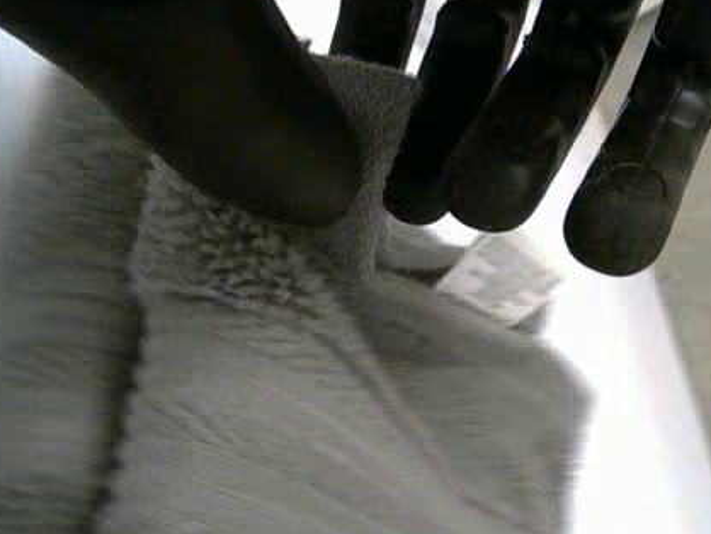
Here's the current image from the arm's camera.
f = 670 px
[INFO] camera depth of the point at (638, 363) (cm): 50.4
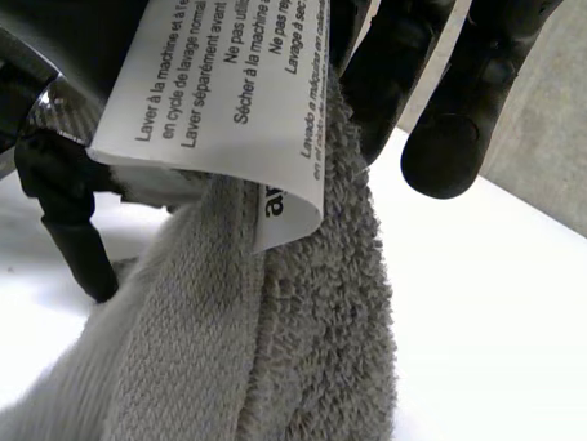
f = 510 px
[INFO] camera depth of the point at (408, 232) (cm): 57.3
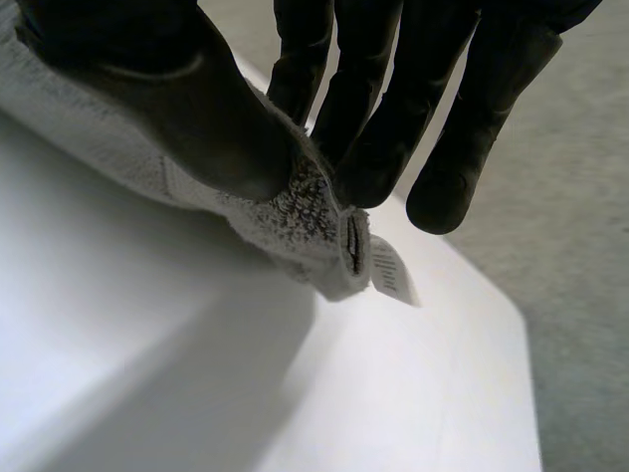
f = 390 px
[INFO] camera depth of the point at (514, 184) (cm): 65.2
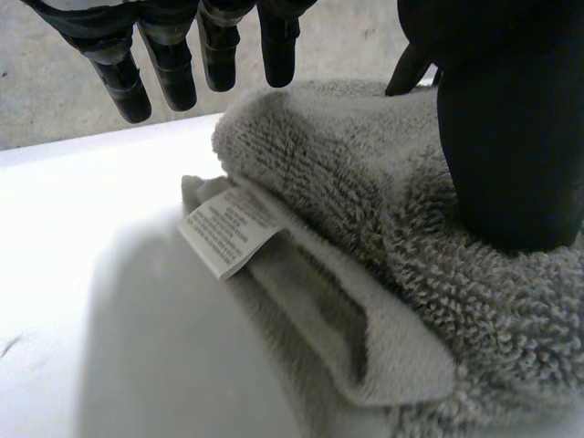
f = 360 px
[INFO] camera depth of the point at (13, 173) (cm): 39.4
